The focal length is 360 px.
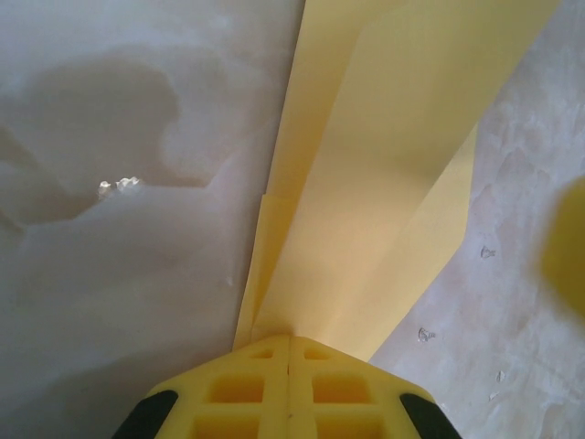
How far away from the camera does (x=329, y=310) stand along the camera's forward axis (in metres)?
0.101

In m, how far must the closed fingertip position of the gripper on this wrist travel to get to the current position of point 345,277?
0.026

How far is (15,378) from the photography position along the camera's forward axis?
0.061 metres

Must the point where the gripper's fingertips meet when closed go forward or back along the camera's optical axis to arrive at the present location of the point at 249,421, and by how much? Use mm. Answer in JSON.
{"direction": "back", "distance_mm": 36}

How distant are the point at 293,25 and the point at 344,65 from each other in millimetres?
16

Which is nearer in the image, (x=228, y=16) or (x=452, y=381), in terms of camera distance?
(x=228, y=16)

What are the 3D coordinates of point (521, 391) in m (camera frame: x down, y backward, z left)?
(0.096, -0.202, -0.134)

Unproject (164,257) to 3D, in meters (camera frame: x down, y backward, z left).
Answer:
(0.007, -0.075, 0.025)

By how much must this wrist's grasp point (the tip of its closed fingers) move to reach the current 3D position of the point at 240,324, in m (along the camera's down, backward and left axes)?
(-0.010, 0.006, 0.012)

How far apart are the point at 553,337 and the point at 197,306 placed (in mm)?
246

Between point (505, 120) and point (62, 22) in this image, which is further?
point (505, 120)

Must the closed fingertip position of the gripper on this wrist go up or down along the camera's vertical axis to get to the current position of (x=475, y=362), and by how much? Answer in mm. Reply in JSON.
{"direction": "down", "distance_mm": 31}

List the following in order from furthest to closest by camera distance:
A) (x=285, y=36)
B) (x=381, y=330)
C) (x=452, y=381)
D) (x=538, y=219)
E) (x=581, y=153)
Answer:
1. (x=581, y=153)
2. (x=538, y=219)
3. (x=452, y=381)
4. (x=381, y=330)
5. (x=285, y=36)

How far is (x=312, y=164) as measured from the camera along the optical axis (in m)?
0.092

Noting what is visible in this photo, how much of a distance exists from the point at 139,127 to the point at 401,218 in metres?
0.084

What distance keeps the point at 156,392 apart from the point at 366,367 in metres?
0.041

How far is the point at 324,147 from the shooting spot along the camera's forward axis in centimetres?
9.3

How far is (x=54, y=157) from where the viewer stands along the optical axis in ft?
0.203

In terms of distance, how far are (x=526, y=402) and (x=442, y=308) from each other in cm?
12.5

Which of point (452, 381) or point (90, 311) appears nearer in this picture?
point (90, 311)

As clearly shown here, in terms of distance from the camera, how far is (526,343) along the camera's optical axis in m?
0.201

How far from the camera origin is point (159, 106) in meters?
0.072

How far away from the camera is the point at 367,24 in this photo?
96 millimetres

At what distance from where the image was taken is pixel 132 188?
0.070 m

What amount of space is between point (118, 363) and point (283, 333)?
39 mm

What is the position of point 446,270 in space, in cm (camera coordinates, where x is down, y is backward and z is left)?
(1.9, -14.2, -6.4)

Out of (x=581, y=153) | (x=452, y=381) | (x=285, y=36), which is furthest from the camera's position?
(x=581, y=153)
